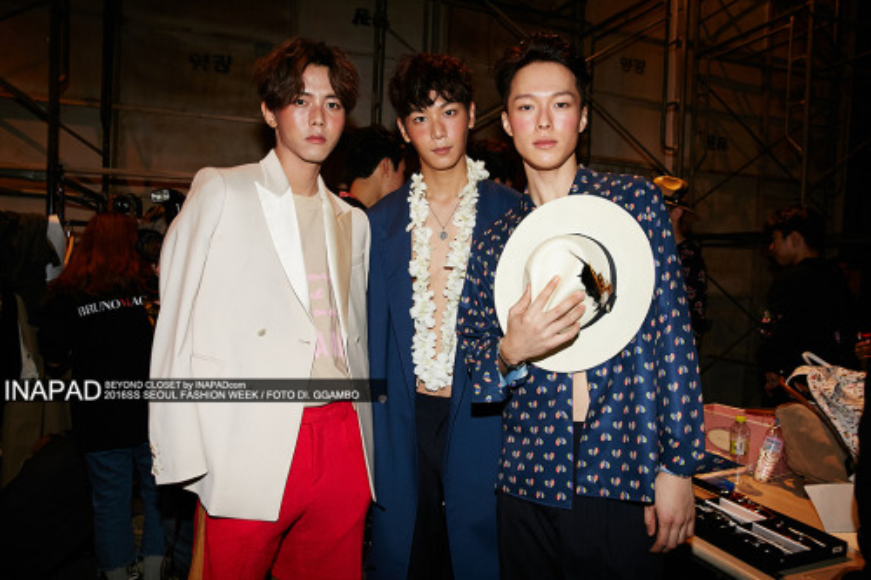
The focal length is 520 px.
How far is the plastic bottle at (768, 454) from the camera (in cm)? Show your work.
Endpoints: (777, 418), (756, 480)
Real span ≈ 27.8 cm
Apparent span = √((777 - 756)² + (480 - 418)²) = 65 px
Distance from the camera = focal length · real span / apparent span = 520 · 27.8 / 65 = 222.4 cm
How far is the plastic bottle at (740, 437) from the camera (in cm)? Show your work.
Endpoints: (740, 414), (740, 464)
Real span ≈ 23.0 cm
Apparent span = 464 - 414 = 50 px
Distance from the camera = focal length · real span / apparent span = 520 · 23.0 / 50 = 239.2 cm
